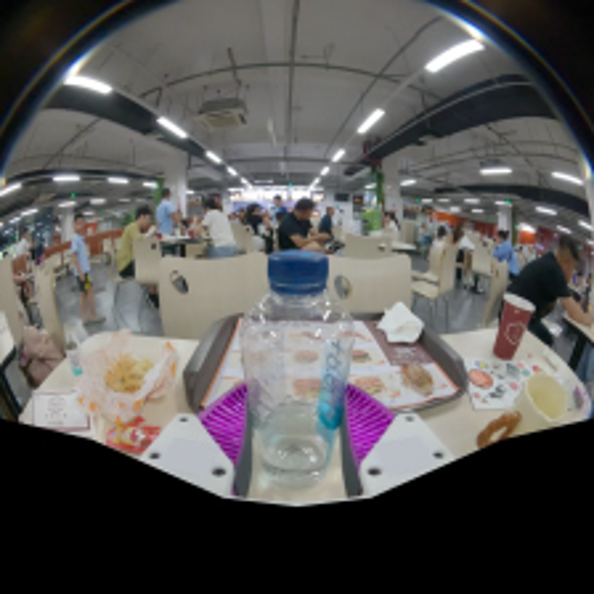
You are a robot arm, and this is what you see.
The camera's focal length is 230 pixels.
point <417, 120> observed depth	2.93 meters
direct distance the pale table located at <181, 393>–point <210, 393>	0.04 meters
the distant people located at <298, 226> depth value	2.45 meters
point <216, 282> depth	0.64 meters
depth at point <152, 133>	3.05 meters
